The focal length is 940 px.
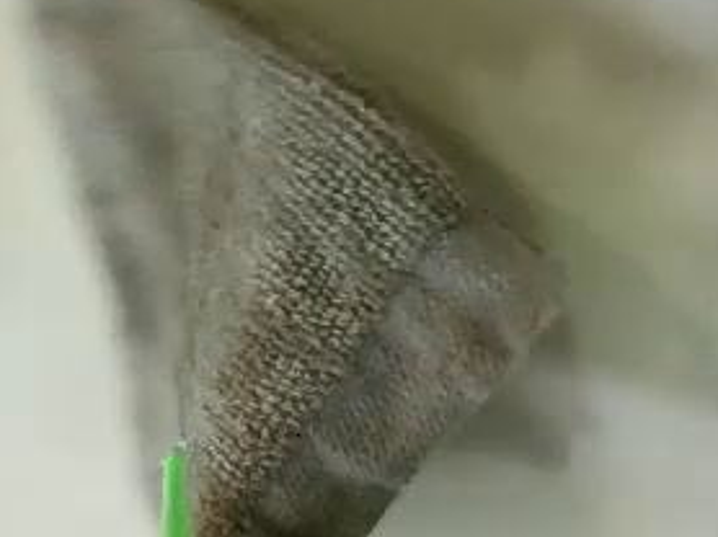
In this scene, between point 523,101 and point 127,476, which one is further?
point 127,476

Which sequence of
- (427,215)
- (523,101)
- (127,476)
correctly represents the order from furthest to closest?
(127,476) > (523,101) > (427,215)

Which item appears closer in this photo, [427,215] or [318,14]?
[427,215]

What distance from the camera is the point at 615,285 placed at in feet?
0.591

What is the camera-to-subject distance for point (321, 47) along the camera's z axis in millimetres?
183

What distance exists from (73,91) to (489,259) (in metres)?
0.112

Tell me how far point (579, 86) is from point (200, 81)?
74mm

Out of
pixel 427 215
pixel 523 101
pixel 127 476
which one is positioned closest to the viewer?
pixel 427 215

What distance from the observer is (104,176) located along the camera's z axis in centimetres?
20.5

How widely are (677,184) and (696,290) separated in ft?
0.070

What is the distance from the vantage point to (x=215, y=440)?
4.95 inches

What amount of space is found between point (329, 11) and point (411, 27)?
1.8 centimetres

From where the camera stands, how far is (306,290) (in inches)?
5.02

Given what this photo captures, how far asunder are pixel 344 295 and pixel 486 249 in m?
0.022

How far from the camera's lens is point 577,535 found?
21.5 centimetres

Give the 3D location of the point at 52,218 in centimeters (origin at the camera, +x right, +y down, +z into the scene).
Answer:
(-8.7, -1.4, 26.0)

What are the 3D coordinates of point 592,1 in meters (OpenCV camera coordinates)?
(0.041, -0.045, 0.155)

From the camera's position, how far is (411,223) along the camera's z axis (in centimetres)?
12.9

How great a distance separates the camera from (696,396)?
7.16 inches

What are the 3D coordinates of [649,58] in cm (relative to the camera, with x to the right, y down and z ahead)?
(5.1, -3.5, 15.6)

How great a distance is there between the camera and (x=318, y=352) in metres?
0.127
